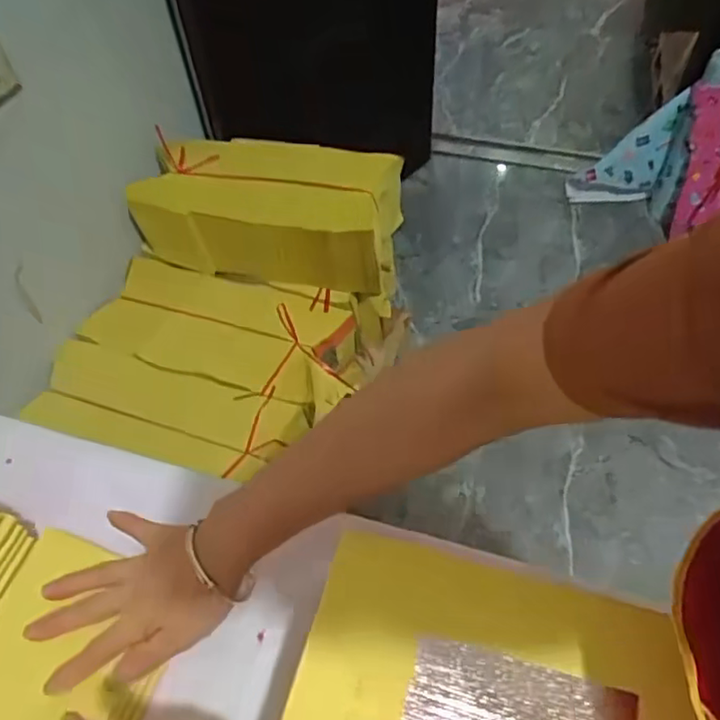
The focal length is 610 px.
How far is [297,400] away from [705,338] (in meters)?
0.874

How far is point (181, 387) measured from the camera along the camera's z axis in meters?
1.108

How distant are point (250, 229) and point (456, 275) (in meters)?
1.026

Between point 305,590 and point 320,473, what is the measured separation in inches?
6.10

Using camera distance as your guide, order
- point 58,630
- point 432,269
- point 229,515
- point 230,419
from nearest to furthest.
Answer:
1. point 229,515
2. point 58,630
3. point 230,419
4. point 432,269

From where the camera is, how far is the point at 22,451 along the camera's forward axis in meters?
0.520

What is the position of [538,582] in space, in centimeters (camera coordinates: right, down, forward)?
(9.5, 11.9, 32.7)

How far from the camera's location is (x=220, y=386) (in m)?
1.088

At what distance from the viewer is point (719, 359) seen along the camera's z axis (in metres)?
0.251

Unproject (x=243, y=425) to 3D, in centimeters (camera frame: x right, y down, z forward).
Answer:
(-20.1, 11.3, 105.7)

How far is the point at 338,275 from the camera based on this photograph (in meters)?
1.214

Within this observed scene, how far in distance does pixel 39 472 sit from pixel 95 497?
58mm

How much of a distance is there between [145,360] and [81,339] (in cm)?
15.1

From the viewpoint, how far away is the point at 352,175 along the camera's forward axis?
118.4cm

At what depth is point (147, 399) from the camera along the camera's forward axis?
1.103m

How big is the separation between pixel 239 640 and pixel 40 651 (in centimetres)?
13.0

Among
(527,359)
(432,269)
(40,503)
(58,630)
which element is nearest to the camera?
(527,359)

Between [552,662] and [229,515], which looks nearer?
[552,662]

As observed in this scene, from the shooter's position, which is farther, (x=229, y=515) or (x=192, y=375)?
(x=192, y=375)

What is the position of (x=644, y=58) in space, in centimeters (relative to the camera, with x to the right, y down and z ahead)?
(113.3, -120.2, 247.7)

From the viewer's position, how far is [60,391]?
1.129 metres

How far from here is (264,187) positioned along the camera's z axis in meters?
1.198

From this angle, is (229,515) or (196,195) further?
(196,195)
